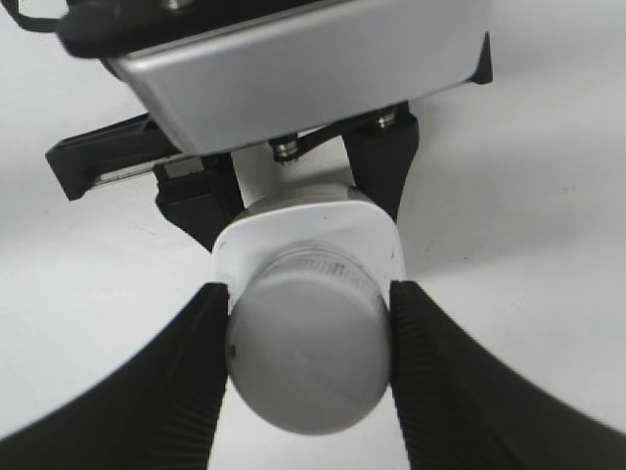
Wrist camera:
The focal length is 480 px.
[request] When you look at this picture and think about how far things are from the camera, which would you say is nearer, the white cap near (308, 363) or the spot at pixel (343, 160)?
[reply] the white cap near (308, 363)
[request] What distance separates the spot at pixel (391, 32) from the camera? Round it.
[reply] 8 cm
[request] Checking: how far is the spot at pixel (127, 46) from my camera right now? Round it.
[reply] 8 cm
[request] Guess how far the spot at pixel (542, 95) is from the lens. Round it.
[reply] 22 cm
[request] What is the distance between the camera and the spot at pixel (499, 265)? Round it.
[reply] 23 cm
